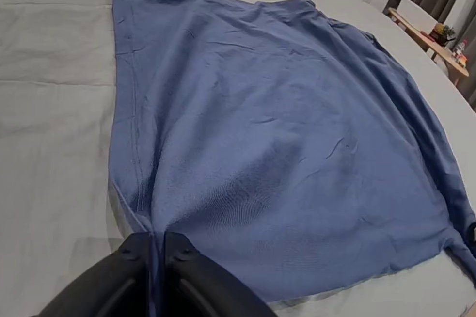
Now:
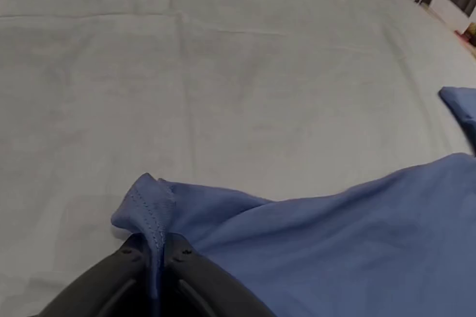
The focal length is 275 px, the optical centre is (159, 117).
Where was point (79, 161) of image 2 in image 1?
[98, 56]
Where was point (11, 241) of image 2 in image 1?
[69, 79]
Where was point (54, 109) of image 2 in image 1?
[86, 40]
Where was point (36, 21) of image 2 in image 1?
[71, 6]
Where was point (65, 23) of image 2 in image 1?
[87, 8]
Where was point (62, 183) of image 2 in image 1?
[91, 63]
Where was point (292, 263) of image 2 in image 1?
[186, 89]
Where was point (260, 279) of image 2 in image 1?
[171, 92]
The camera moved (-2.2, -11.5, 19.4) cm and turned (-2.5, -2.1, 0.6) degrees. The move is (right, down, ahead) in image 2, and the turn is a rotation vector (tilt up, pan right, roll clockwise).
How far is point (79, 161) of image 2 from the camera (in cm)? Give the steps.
Same point in image 1: (98, 56)
Lens distortion: small
With the camera's turn undone = (98, 56) rotated by (2.5, 2.1, -0.6) degrees = (107, 44)
Parallax in y = 44 - 161 = -117 px
Pixels from centre = 44 - 117 = -73 px
Depth = (focal length × move down - pixels from centre × move ahead) / parallax = (275 × (-11.5) - (-73) × 19.4) / (-117) = (-3162.5 - (-1416.2)) / (-117) = -1746.3 / (-117) = 14.9 cm
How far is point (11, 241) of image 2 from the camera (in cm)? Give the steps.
Same point in image 1: (69, 79)
Lens distortion: too large to triangulate
Estimated depth ≈ 11.0 cm
